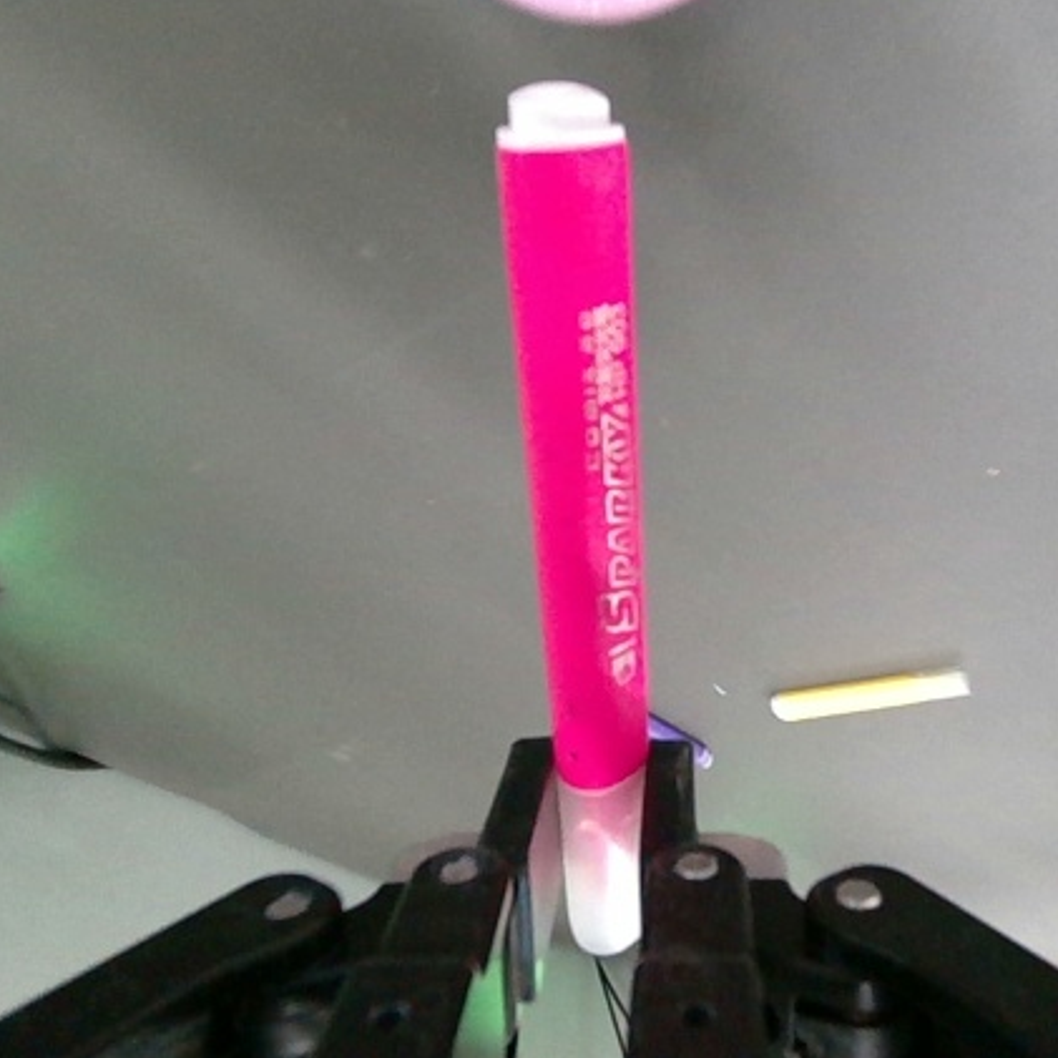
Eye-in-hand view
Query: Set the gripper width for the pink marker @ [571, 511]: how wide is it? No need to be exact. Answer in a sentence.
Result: Measured across, the pink marker @ [571, 511] comes to 14 mm.
